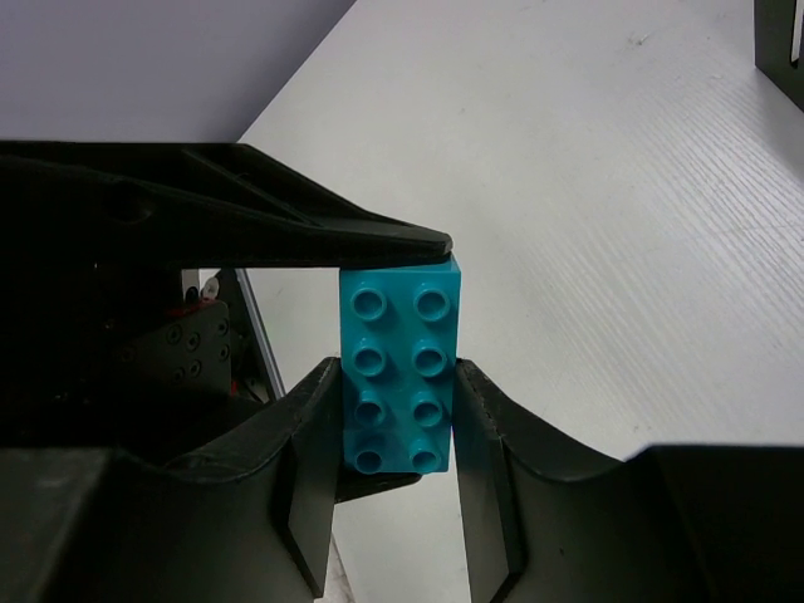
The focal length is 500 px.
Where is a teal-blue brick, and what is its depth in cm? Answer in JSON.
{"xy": [397, 310], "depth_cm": 13.0}
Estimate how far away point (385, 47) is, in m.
0.495
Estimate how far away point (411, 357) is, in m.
0.134
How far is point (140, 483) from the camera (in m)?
0.040
